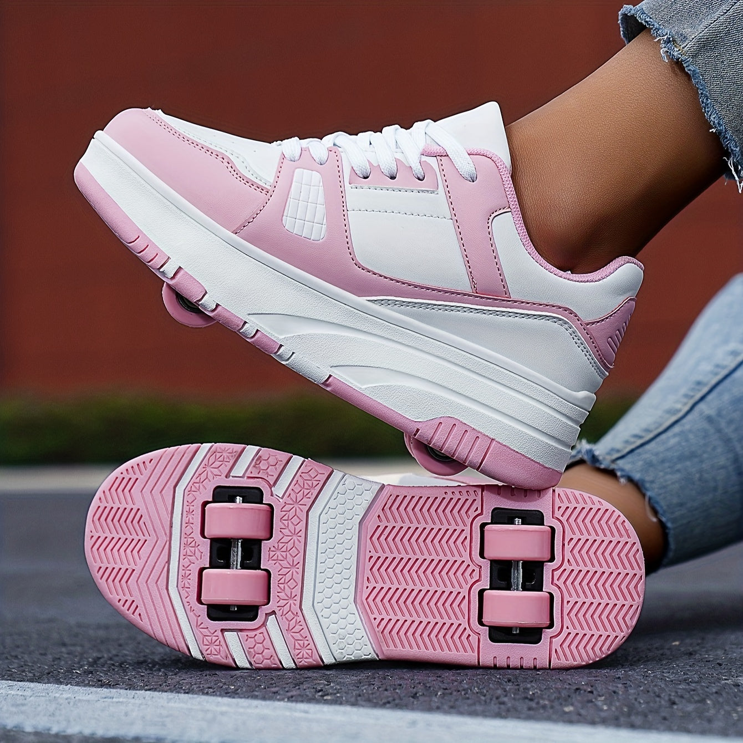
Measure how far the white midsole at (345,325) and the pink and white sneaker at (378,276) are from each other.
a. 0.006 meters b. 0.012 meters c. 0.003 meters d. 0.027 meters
d. 0.027 meters
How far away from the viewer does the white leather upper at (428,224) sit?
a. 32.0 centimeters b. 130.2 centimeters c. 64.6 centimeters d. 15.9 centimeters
c. 64.6 centimeters
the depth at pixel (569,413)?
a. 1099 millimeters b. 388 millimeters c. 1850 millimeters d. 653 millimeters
d. 653 millimeters
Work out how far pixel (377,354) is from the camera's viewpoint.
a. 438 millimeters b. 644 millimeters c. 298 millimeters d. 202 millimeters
b. 644 millimeters
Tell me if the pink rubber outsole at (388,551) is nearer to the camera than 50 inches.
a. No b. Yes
b. Yes
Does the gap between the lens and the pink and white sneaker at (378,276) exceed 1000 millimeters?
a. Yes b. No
b. No
